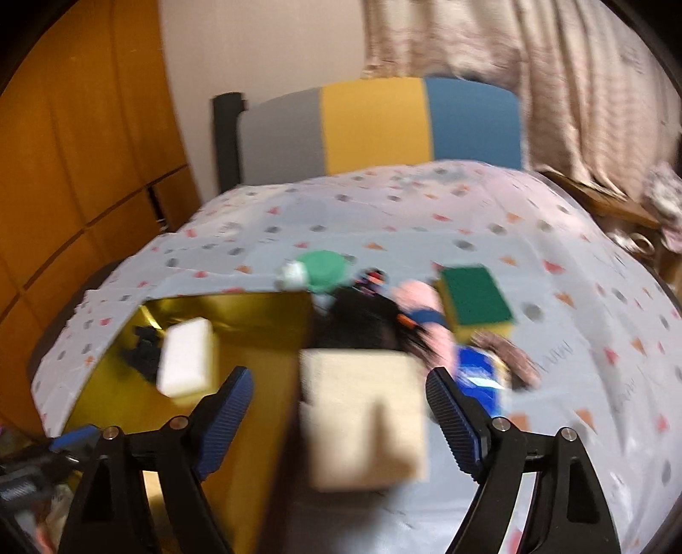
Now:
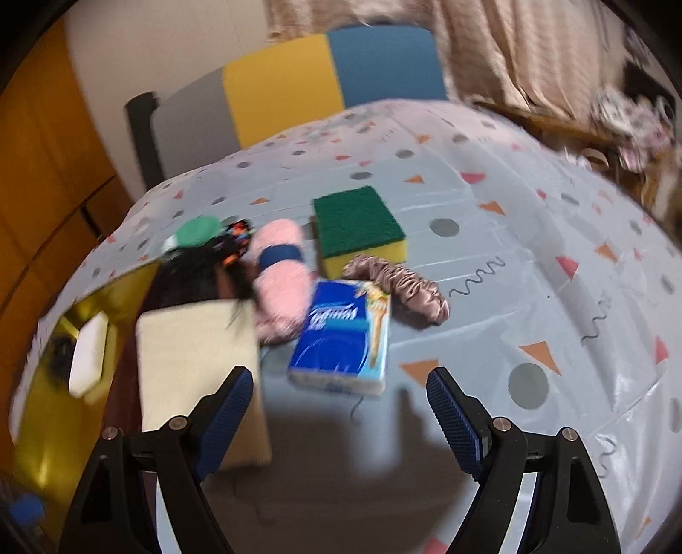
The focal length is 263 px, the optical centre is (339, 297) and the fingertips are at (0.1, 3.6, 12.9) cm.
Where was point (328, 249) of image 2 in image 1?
[461, 319]
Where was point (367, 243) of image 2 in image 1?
[488, 319]
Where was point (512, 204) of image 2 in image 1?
[579, 299]
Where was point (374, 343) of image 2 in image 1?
[501, 399]
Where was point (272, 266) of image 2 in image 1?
[427, 328]
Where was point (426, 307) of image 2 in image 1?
[528, 377]
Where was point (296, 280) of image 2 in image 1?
[447, 344]
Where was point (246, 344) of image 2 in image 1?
[418, 395]
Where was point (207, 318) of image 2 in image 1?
[389, 368]
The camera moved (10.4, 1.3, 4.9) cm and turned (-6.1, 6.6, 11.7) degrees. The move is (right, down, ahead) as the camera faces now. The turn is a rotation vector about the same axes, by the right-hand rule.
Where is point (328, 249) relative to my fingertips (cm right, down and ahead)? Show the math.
Same point in image 1: (461, 319)
Lens distortion: too large to triangulate
Estimated depth ≈ 20.4 cm
Right of the camera = (x − centre x) × depth / focal length = (328 − 339) × 20.4 / 263 = -0.9 cm
Down from the camera = (y − centre y) × depth / focal length = (249 − 297) × 20.4 / 263 = -3.7 cm
Offset = (right, down, depth) − fingertips = (-0.9, -3.7, 20.4) − (0.1, 3.6, 12.9) = (-1.0, -7.3, 7.5) cm
If I closed now, would that point be between the fingertips? no
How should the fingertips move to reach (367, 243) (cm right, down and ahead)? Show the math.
Same point in image 1: (488, 319)
Lens distortion: too large to triangulate
Estimated depth ≈ 20.2 cm
Right of the camera = (x − centre x) × depth / focal length = (367 − 339) × 20.2 / 263 = 2.2 cm
Down from the camera = (y − centre y) × depth / focal length = (243 − 297) × 20.2 / 263 = -4.1 cm
Offset = (right, down, depth) − fingertips = (2.2, -4.1, 20.2) − (0.1, 3.6, 12.9) = (2.1, -7.7, 7.3) cm
If I closed now, would that point be between the fingertips? no
